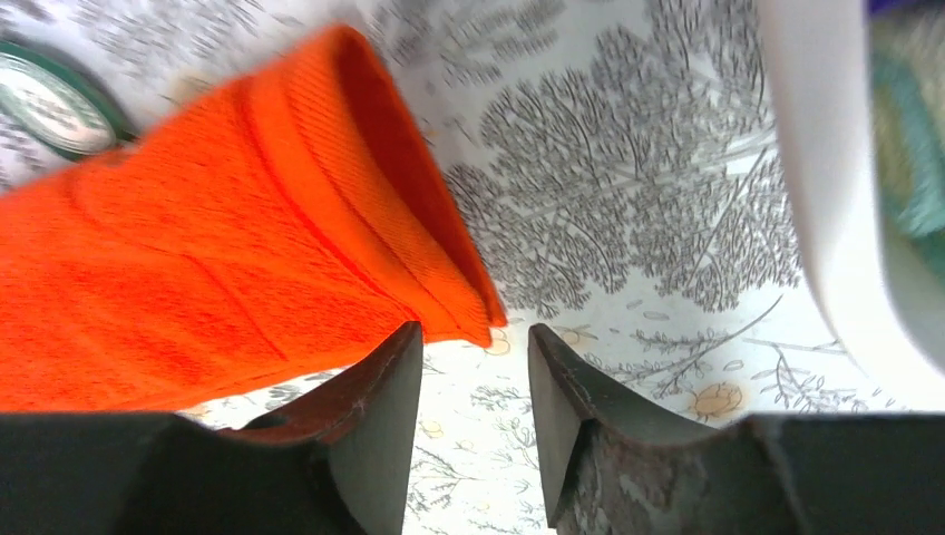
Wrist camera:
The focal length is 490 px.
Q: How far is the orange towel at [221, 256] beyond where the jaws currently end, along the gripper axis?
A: roughly 3.4 centimeters
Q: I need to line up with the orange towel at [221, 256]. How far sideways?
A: 9.3 centimeters to the left
